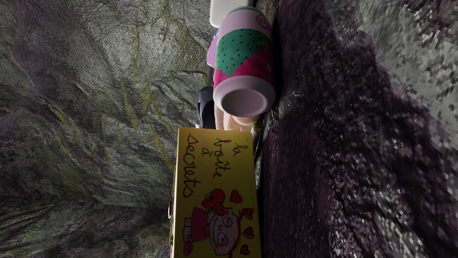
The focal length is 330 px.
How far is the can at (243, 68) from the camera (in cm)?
49.8
